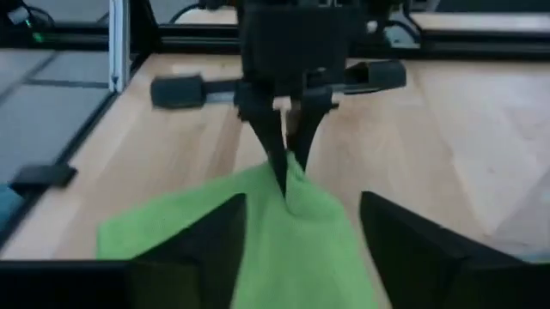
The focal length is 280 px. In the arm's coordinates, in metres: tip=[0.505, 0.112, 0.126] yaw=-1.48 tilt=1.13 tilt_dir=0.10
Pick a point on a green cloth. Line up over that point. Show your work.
Green cloth: pixel (302, 271)
Going straight down, the gripper lands at: (294, 306)
Offset right in the picture ≈ 0.007 m
Offset up in the picture ≈ 0.024 m
Picture right, in the arm's axes = (cos(yaw), sin(yaw)) = (cos(-1.48), sin(-1.48)) = (0.091, -0.996)
Picture up, in the arm's axes = (-sin(yaw), cos(yaw)) = (0.996, 0.091)
Move = offset right × picture right + offset up × picture up = 0.007 × (0.091, -0.996) + 0.024 × (0.996, 0.091) = (0.025, -0.005) m
Target = tip + move = (0.505, 0.112) + (0.025, -0.005) = (0.530, 0.107) m
Length of the move = √(0.025² + (-0.005)²) = 0.025 m
Lined up to begin with (within 0.02 m)? 0.025 ≥ 0.02, so no
